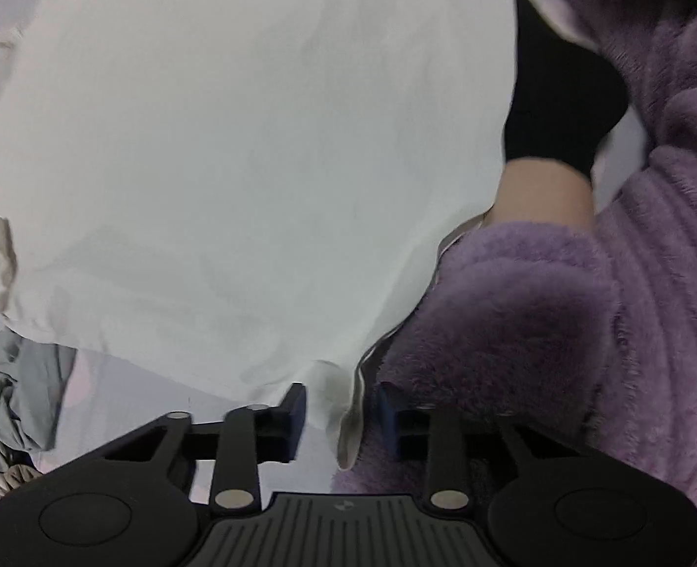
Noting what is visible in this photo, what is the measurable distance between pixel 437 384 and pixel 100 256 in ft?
0.748

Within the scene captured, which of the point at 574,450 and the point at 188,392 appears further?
the point at 188,392

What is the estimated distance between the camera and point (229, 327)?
205mm

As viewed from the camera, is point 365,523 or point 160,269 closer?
point 365,523

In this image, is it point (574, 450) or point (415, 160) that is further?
point (415, 160)

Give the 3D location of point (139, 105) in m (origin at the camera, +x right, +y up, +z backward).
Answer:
(-0.152, 0.133, -0.212)

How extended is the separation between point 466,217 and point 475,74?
97 millimetres

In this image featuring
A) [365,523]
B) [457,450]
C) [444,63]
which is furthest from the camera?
[444,63]

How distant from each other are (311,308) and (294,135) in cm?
10.2

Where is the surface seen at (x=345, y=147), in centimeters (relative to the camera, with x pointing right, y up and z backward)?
(-0.2, 7.8, -20.0)

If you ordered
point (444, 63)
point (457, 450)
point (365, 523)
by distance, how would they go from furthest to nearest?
point (444, 63)
point (457, 450)
point (365, 523)

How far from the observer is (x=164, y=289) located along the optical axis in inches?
8.12

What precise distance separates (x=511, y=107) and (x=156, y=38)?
0.269 meters

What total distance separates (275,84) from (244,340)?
16.0 centimetres

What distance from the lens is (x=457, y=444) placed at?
76 mm

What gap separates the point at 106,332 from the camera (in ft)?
0.687

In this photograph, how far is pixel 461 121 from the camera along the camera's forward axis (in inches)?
7.56

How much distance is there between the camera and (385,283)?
19.5 centimetres

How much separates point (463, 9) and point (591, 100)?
0.106 m

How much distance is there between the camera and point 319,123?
20.2cm

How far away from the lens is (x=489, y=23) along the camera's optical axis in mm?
189

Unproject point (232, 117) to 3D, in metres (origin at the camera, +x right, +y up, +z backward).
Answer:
(-0.073, 0.106, -0.206)

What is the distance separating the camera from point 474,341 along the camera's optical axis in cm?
12.0
